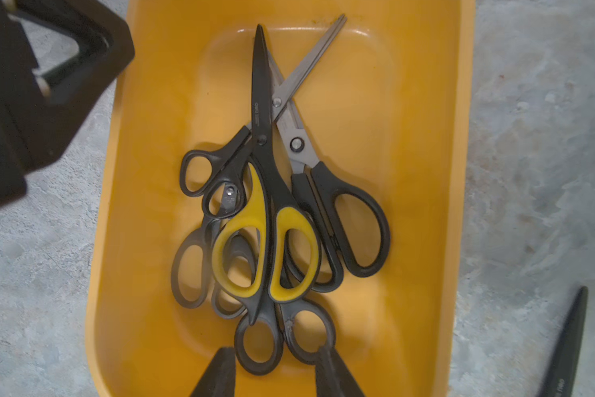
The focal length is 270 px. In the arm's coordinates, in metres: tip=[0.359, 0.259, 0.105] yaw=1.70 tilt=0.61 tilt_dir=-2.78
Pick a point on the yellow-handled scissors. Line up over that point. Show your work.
Yellow-handled scissors: pixel (272, 213)
Where the gripper would land: (295, 306)
Gap right in the picture ≈ -0.013 m
Gap up in the picture ≈ 0.055 m
Picture right, in the arm's axes = (cos(yaw), sin(yaw)) = (cos(1.70), sin(1.70)) = (-0.129, 0.992)
Picture up, in the arm's axes = (-sin(yaw), cos(yaw)) = (-0.992, -0.129)
Move = gap right * picture right + gap up * picture up = -0.013 * (-0.129, 0.992) + 0.055 * (-0.992, -0.129) = (-0.053, -0.020) m
Goal = tip + move = (0.359, 0.259) + (-0.053, -0.020) = (0.306, 0.239) m
Distance to move = sqrt((-0.053)^2 + (-0.020)^2) = 0.057 m
Lined up before moving (within 0.02 m)? 0.057 >= 0.02, so no
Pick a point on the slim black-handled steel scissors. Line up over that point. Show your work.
Slim black-handled steel scissors: pixel (226, 159)
Where the gripper would land: (295, 306)
Gap right in the picture ≈ -0.045 m
Gap up in the picture ≈ 0.090 m
Picture right, in the arm's axes = (cos(yaw), sin(yaw)) = (cos(1.70), sin(1.70)) = (-0.129, 0.992)
Picture up, in the arm's axes = (-sin(yaw), cos(yaw)) = (-0.992, -0.129)
Move = gap right * picture right + gap up * picture up = -0.045 * (-0.129, 0.992) + 0.090 * (-0.992, -0.129) = (-0.083, -0.056) m
Goal = tip + move = (0.359, 0.259) + (-0.083, -0.056) = (0.276, 0.203) m
Distance to move = sqrt((-0.083)^2 + (-0.056)^2) = 0.100 m
Lined up before moving (within 0.02 m)? 0.100 >= 0.02, so no
